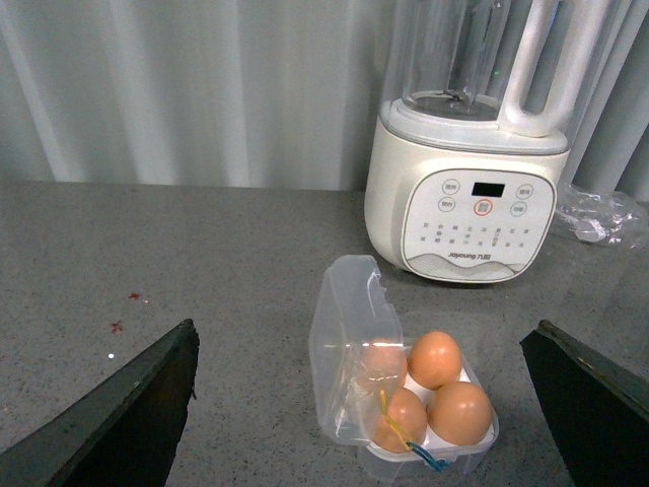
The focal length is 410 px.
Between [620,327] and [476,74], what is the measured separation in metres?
0.322

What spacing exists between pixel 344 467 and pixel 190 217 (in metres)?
0.416

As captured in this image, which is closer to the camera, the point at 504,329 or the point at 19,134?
the point at 504,329

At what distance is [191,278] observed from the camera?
1.525ft

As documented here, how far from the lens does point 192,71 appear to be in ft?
1.929

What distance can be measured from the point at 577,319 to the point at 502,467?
22.6 centimetres

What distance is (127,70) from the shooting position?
580 mm

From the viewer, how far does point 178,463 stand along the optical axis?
286 mm

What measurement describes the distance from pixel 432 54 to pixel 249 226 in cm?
31.8

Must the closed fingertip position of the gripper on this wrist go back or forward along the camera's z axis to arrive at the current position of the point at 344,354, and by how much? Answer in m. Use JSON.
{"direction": "forward", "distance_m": 0.117}

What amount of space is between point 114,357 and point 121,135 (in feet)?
1.351

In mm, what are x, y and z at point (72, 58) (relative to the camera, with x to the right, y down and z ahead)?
(-358, -273, 571)

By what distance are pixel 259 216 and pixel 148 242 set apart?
0.158 meters

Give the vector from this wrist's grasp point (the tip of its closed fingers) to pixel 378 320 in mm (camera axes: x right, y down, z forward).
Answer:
(21, 17, 120)

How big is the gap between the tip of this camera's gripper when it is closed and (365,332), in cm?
11.7

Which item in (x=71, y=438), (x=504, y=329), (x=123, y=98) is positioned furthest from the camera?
(x=123, y=98)

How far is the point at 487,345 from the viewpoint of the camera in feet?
1.331

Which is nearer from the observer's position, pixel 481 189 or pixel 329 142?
pixel 481 189

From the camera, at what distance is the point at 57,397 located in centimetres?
32.6

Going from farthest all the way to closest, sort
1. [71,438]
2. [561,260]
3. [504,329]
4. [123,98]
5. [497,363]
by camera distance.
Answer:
[123,98] > [561,260] > [504,329] > [497,363] > [71,438]

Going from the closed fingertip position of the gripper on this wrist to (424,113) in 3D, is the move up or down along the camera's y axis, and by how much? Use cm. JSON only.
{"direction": "up", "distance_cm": 16.6}

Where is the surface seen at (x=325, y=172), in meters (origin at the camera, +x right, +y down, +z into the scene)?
(0.002, -0.128, 0.677)

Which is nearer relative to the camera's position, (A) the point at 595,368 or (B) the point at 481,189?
(A) the point at 595,368

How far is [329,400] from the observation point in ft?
0.793

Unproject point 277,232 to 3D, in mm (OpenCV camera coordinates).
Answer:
(-64, -24, 562)

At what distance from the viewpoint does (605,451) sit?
0.076 meters

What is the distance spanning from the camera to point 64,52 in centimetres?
56.6
